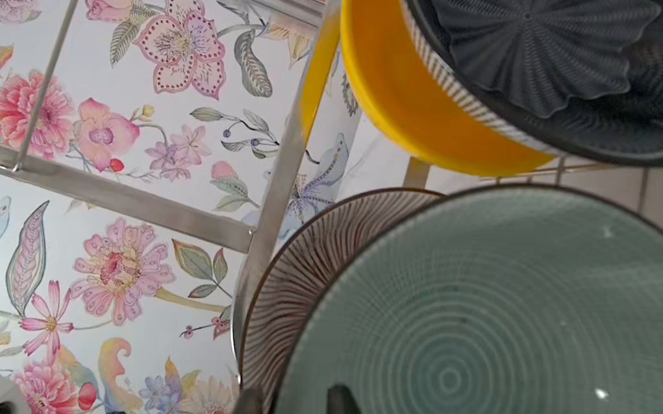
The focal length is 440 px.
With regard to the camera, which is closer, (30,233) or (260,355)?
(260,355)

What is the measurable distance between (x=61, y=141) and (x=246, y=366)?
632 mm

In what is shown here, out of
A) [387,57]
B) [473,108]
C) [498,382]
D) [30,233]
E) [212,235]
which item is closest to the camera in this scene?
[473,108]

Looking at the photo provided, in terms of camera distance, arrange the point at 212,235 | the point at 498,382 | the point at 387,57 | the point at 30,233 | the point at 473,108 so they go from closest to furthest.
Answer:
the point at 473,108 < the point at 498,382 < the point at 387,57 < the point at 212,235 < the point at 30,233

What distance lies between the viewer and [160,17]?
0.649 meters

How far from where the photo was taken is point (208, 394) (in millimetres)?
717

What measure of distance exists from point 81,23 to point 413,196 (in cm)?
67.4

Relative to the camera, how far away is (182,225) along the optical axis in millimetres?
200

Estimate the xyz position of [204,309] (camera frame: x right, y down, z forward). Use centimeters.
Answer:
(-20.9, 15.3, 70.7)

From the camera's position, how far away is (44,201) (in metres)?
0.630

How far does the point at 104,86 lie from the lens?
637 mm

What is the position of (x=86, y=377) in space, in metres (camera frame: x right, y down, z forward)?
(-0.382, 0.245, 0.667)

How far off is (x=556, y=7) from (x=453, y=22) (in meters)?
0.038

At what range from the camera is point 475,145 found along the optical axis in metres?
0.167

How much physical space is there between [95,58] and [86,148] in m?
0.133

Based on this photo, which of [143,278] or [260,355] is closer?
[260,355]

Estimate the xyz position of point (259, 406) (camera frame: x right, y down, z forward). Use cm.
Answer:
(-1.4, 3.6, 8.7)

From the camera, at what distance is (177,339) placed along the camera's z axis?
69.9 centimetres

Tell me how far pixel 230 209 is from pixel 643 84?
0.623m

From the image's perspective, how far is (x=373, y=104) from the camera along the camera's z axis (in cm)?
15.9

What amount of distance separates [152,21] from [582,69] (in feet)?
2.164

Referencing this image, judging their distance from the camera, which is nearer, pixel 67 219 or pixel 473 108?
pixel 473 108

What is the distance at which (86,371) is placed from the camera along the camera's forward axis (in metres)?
0.667
